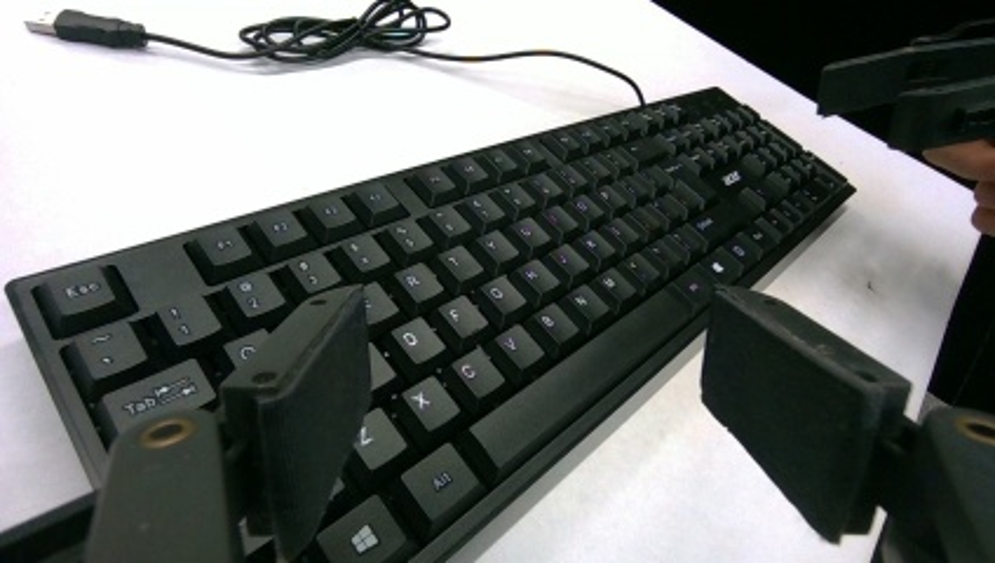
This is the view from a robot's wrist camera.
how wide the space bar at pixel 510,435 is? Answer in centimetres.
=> About 1.6 centimetres
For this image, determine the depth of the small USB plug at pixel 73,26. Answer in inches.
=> About 9.3 inches
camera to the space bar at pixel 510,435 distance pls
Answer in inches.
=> About 6.0 inches
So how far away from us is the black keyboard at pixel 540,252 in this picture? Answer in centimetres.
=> About 20.9 centimetres
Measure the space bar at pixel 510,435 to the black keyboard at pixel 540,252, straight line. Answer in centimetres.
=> About 8.3 centimetres
